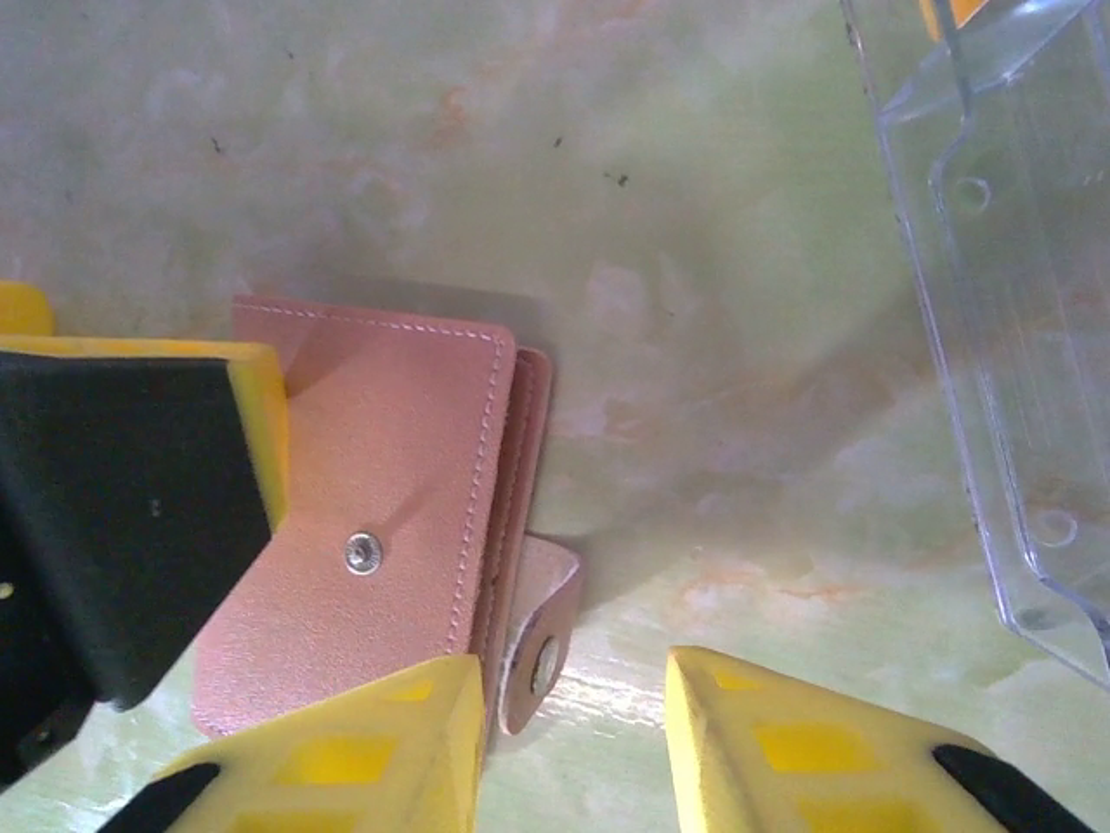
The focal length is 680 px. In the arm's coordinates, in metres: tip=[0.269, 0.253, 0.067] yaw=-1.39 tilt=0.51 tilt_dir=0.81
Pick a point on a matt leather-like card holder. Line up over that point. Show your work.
Matt leather-like card holder: at (403, 563)
Going straight down, the gripper lands at: (652, 579)
Offset right in the picture ≈ -0.050 m
Offset up in the picture ≈ 0.004 m
Picture right, in the arm's axes = (cos(yaw), sin(yaw)) = (cos(-1.39), sin(-1.39)) = (0.180, -0.984)
Picture up, in the arm's axes = (-sin(yaw), cos(yaw)) = (0.984, 0.180)
Move = offset right * picture right + offset up * picture up = -0.050 * (0.180, -0.984) + 0.004 * (0.984, 0.180) = (-0.005, 0.050) m
Target = tip + move = (0.269, 0.253) + (-0.005, 0.050) = (0.264, 0.303) m
Distance to move = sqrt((-0.005)^2 + 0.050^2) = 0.050 m
Lined up already (within 0.02 m)? 0.050 >= 0.02, so no
